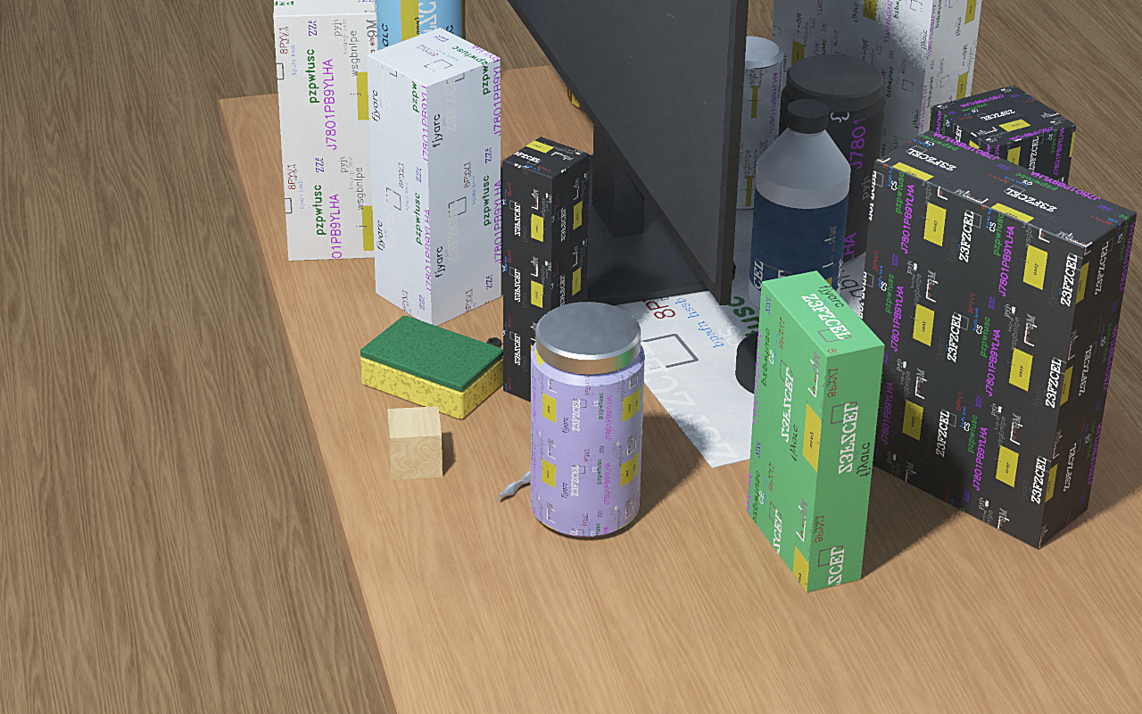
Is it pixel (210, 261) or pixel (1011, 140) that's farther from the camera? Pixel (210, 261).
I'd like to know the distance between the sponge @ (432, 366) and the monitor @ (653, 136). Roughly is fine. 0.2 m.
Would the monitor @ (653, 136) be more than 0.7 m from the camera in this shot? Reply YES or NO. YES.
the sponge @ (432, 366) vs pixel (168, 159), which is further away Pixel (168, 159).
